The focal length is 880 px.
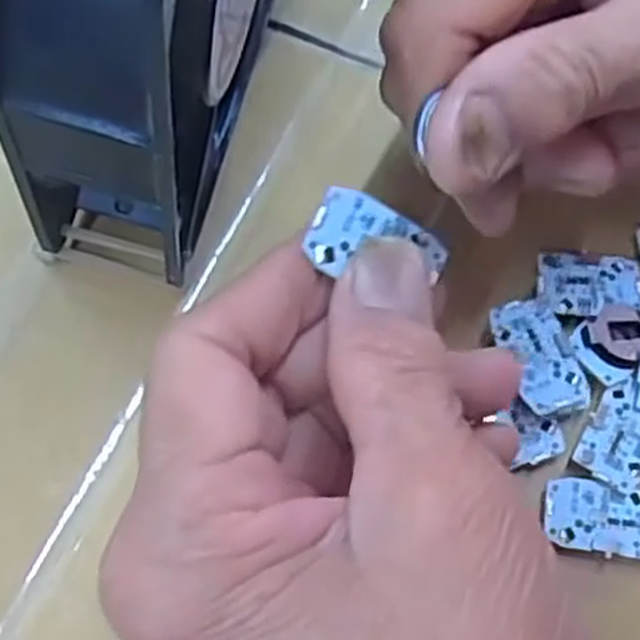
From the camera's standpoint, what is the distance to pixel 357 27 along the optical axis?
0.920 ft

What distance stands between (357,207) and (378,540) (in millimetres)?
75

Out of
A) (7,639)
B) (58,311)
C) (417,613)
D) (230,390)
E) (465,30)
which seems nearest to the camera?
(417,613)

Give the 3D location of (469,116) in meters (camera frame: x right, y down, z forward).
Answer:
(0.028, -0.038, 0.172)

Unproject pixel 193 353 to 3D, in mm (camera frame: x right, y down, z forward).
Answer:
(-23, 6, 162)

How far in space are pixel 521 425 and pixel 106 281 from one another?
118 mm

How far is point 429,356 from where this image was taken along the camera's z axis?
0.528ft

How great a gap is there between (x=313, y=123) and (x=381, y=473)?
0.15 meters

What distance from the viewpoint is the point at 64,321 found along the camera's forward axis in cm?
24.0

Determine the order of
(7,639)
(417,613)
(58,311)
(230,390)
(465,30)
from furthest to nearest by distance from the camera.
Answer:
(58,311) > (7,639) > (465,30) > (230,390) > (417,613)

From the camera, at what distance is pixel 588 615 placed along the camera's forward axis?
8.26 inches

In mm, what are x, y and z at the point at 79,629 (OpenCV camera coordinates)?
(-59, 76, 209)

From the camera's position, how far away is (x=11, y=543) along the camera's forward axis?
0.22 m

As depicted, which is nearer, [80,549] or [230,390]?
[230,390]

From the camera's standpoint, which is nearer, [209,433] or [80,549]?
[209,433]

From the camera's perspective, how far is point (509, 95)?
17.7 cm

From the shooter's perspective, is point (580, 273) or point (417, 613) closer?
point (417, 613)

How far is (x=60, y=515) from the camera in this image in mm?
220

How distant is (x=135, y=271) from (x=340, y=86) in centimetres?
8.5

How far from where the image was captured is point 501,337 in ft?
0.74

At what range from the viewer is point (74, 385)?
0.768 feet
